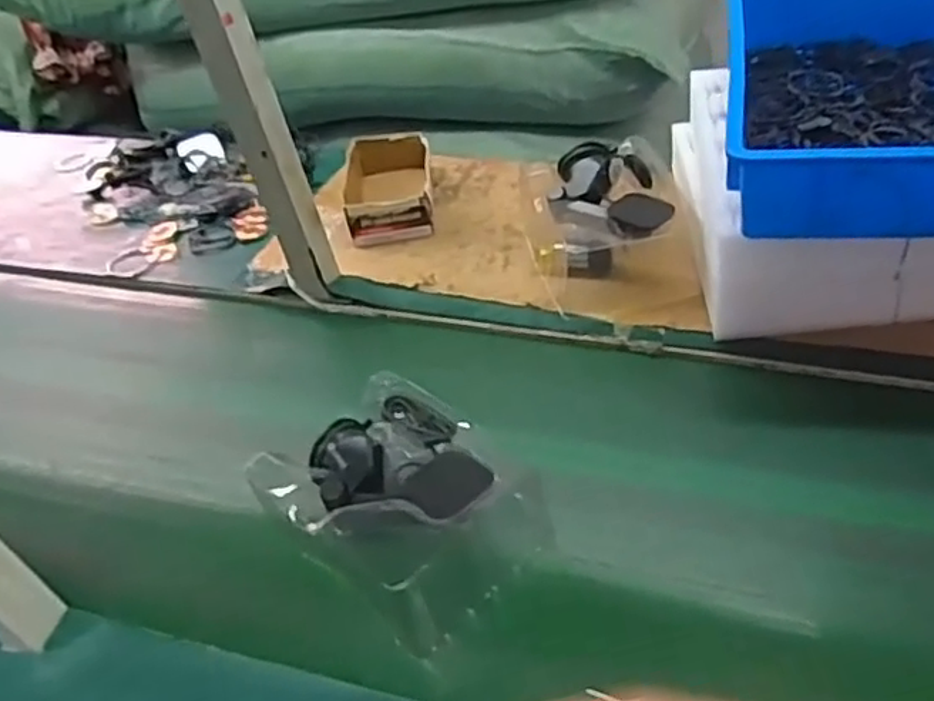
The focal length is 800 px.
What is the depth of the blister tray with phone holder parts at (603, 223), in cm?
88.4
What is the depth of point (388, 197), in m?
0.997
